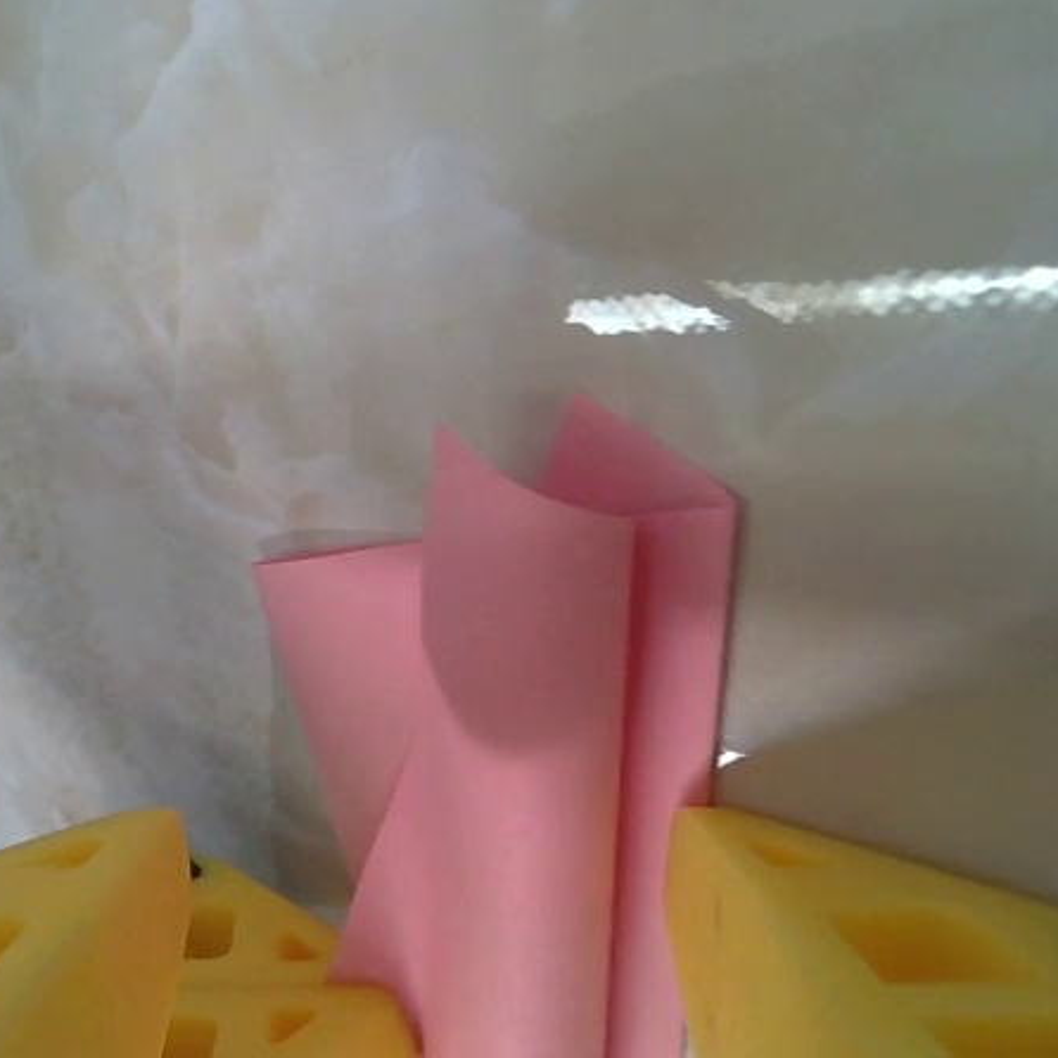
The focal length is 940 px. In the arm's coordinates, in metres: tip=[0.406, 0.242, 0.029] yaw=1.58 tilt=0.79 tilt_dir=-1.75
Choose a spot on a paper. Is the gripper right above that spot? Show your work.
Paper: at (504, 677)
Going straight down, the gripper lands at: (460, 830)
Offset right in the picture ≈ 0.004 m
Offset up in the picture ≈ 0.019 m
Picture right, in the arm's axes = (cos(yaw), sin(yaw)) = (cos(1.58), sin(1.58)) = (-0.009, 1.000)
Picture up, in the arm's axes = (-sin(yaw), cos(yaw)) = (-1.000, -0.009)
Move = offset right * picture right + offset up * picture up = 0.004 * (-0.009, 1.000) + 0.019 * (-1.000, -0.009) = (-0.019, 0.004) m
New position = tip + move = (0.406, 0.242) + (-0.019, 0.004) = (0.387, 0.246) m
Length of the move = sqrt((-0.019)^2 + 0.004^2) = 0.019 m
Lined up (within 0.02 m)? 0.019 < 0.02, so yes
